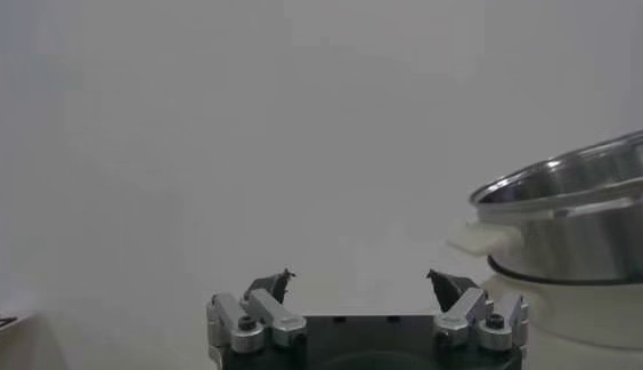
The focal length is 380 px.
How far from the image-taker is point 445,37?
2.001ft

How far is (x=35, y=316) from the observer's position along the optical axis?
20.74 inches

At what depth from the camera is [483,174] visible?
2.094 ft

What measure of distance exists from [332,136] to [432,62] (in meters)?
0.206

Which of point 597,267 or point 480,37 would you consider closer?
point 597,267

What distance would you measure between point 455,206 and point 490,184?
0.185 m

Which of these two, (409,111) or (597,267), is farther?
(409,111)

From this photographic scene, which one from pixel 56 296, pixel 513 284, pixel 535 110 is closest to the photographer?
pixel 513 284

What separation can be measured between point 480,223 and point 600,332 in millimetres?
131

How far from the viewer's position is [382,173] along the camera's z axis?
597mm

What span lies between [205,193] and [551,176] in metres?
0.464

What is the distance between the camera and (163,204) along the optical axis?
543mm

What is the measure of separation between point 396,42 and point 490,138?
0.777ft

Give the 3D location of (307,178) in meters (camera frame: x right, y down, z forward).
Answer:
(-0.021, -0.009, 0.576)

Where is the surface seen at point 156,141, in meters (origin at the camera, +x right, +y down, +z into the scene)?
(-0.230, -0.061, 0.538)

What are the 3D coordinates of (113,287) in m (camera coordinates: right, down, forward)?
(-0.294, 0.144, 0.538)

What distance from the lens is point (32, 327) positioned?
527 mm

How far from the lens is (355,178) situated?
58.9 cm

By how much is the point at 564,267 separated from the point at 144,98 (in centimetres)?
53.6

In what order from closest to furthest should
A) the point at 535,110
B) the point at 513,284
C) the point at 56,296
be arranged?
the point at 513,284 → the point at 56,296 → the point at 535,110

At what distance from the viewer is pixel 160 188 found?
54.1cm

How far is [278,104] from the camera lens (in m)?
0.562
